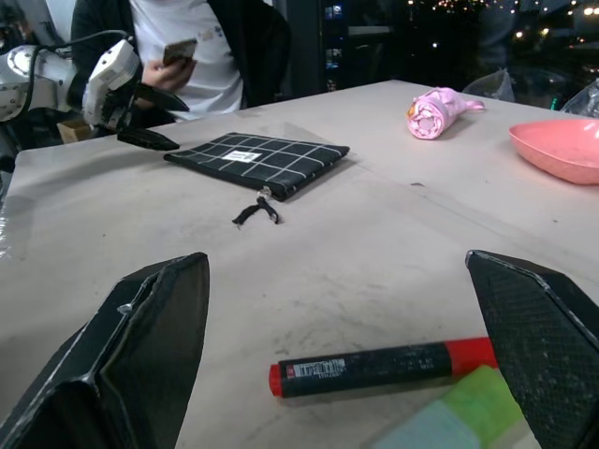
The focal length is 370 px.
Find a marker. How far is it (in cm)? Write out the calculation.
Pixel: (447, 359)
Edge pixels: (379, 349), (384, 384)
Apparent span = √((384 - 379)² + (384 - 349)²) = 35 px
Actual span ≈ 1.7 cm
Depth = focal length × actual span / apparent span = 370 × 1.7 / 35 = 18.0 cm
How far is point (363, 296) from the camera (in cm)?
25.4
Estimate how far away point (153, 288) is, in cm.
7.3
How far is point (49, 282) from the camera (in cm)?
29.8
